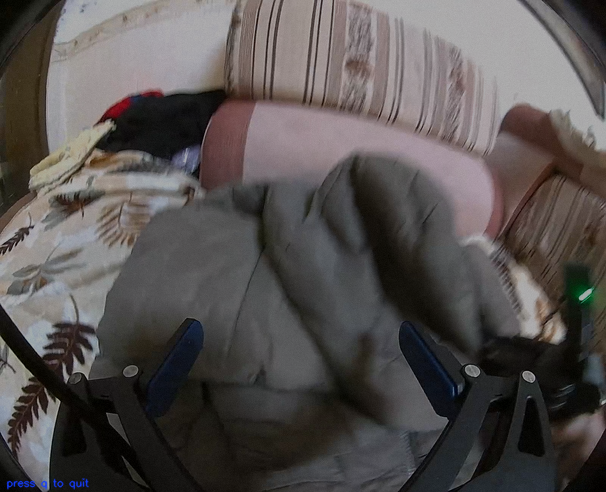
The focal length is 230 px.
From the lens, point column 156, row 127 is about 17 inches away.
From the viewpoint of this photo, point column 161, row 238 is 8 inches away.
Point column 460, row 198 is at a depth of 18 inches.
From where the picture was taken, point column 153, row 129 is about 17 inches away.
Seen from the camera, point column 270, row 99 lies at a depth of 16 inches.
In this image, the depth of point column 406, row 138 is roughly 17 inches.
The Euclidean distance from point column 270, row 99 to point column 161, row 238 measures 15 inches.
